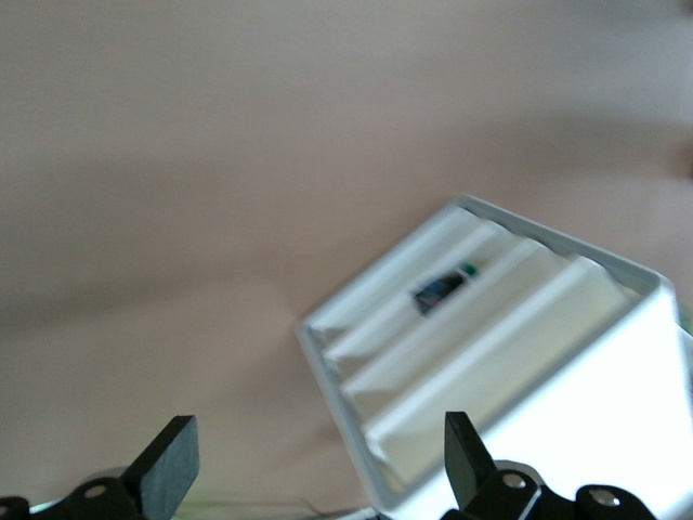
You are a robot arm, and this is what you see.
pointing at the small bottle located at (443,289): required horizontal and vertical move
Answer: 11.6 centimeters right, then 0.7 centimeters up
How far are the gripper fingertips from the drawer located at (375,291)?
Answer: ~39.2 centimeters
With 20 centimeters more along my pointing direction, would I still be short of the small bottle located at (443,289)?
Answer: yes
